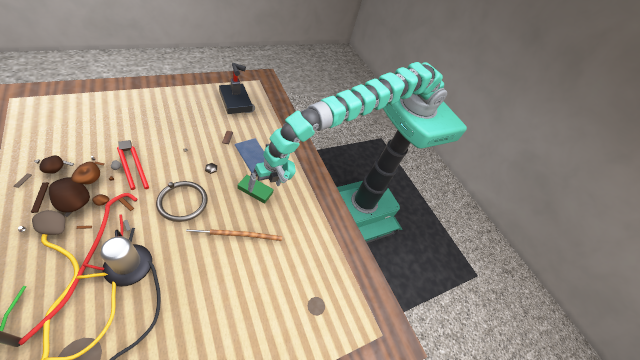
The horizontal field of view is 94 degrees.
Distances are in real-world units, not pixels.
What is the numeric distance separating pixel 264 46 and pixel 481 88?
2367 millimetres

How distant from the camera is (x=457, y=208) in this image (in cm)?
260.3

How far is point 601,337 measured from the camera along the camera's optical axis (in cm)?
202.8

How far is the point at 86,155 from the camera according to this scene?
1.326m

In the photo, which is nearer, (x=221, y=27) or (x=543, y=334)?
(x=543, y=334)

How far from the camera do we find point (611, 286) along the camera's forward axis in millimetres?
1918

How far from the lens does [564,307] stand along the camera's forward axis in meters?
2.203

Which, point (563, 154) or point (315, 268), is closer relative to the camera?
point (315, 268)

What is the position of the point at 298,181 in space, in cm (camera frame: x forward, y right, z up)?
(148.9, -10.7, -0.7)

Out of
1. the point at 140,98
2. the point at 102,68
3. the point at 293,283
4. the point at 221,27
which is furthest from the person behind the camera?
the point at 221,27

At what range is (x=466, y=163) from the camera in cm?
270.8

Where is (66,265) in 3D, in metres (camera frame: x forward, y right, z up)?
(1.051, -0.891, -0.300)

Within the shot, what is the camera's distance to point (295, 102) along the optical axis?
2996 millimetres

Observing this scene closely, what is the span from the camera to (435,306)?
2024mm

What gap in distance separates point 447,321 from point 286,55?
120.71 inches

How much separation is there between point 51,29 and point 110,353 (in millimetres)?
2981

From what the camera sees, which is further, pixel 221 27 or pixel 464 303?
pixel 221 27

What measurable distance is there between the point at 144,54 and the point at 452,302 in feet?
11.409

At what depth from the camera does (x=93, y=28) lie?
2.699 m

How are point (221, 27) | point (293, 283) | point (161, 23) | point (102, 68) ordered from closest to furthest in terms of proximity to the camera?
point (293, 283) → point (102, 68) → point (161, 23) → point (221, 27)

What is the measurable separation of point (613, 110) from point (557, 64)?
1.413ft

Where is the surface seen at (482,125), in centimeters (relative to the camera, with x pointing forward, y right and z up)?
(249.1, 135.3, 45.4)

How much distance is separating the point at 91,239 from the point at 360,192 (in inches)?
56.21
